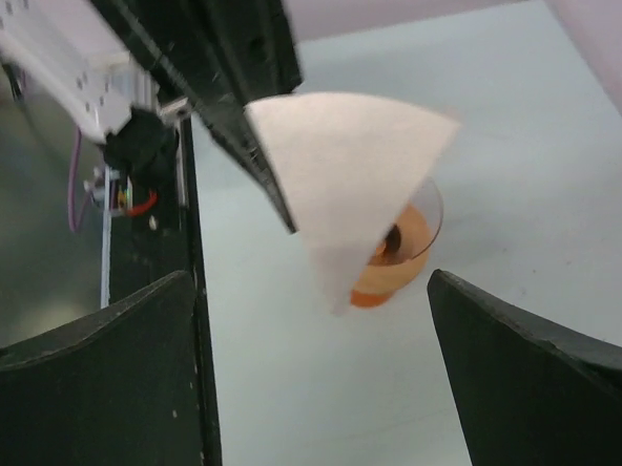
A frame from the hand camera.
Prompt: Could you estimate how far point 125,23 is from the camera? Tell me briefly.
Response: Maybe 16.6 cm.

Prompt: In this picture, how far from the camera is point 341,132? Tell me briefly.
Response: Looks like 16.7 cm.

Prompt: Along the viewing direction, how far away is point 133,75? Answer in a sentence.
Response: That's 76.5 cm.

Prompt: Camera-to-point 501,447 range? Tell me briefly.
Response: Maybe 9.4 cm.

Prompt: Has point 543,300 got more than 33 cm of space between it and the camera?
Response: Yes

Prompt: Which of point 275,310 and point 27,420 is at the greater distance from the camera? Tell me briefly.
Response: Point 275,310.

